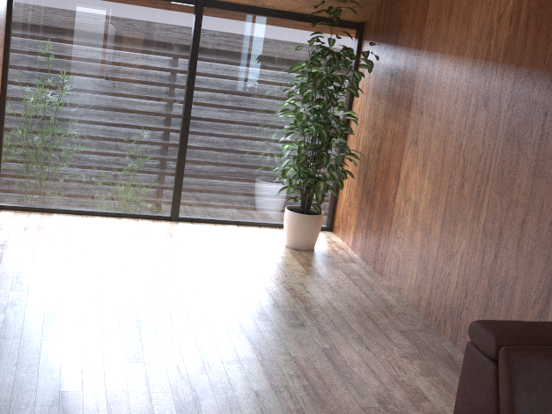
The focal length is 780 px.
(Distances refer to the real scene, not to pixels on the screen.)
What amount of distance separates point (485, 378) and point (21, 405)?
164cm

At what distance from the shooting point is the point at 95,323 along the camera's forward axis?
144 inches

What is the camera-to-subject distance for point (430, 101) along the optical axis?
441 centimetres

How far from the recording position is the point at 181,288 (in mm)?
4260

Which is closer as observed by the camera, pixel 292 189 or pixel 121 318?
pixel 121 318

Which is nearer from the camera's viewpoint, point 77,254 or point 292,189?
point 77,254

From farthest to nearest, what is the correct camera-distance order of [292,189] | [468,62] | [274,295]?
[292,189], [274,295], [468,62]

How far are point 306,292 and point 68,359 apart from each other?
1.58 metres

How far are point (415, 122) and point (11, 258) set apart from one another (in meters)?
2.41

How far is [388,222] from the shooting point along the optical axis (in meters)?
4.87

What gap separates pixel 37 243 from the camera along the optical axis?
4.67 meters

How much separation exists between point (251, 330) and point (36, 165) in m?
2.24

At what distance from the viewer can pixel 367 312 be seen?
4277 mm

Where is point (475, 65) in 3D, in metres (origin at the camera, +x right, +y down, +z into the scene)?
(1.03, -0.72, 3.93)

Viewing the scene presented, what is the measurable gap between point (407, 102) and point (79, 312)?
227 cm

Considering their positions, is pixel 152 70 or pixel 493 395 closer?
pixel 493 395

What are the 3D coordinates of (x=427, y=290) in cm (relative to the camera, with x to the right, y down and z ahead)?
(84, 46, 430)

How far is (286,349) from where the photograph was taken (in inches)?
144

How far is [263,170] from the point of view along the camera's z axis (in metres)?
5.65

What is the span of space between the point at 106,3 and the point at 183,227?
158cm

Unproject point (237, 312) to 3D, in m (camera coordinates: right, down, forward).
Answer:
(-0.20, 0.53, 4.03)

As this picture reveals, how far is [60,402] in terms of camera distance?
2940mm

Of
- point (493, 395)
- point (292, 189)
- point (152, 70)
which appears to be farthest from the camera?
point (292, 189)
